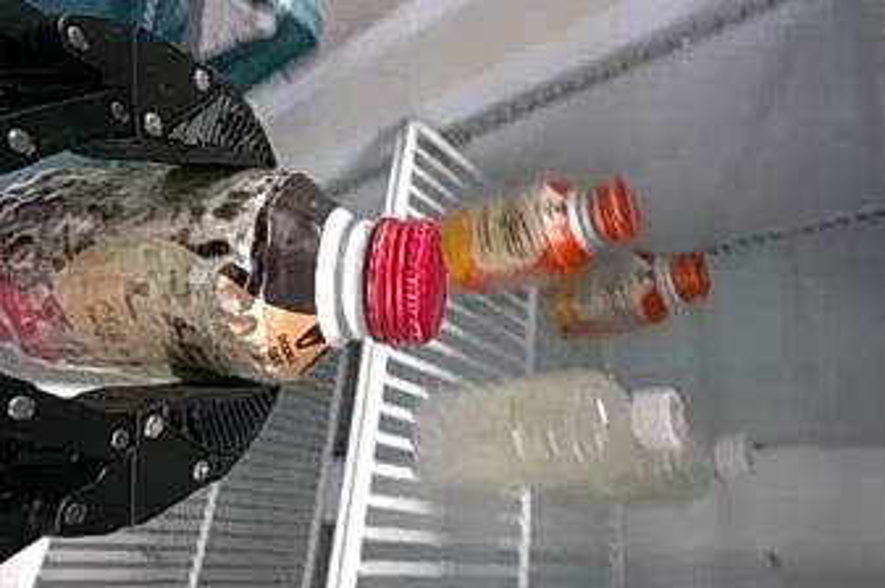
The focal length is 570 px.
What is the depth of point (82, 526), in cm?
11.0
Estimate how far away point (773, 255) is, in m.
0.553
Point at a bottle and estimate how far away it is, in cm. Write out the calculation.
Position in the image: (172, 271)
Opposite edges: (211, 370), (215, 168)
Apparent size = √((215 − 211)² + (370 − 168)²) = 202 px
True size ≈ 6.1 cm
Distance from the camera = focal length × true size / apparent size = 570 × 6.1 / 202 = 17.2 cm
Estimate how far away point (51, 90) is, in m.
0.120
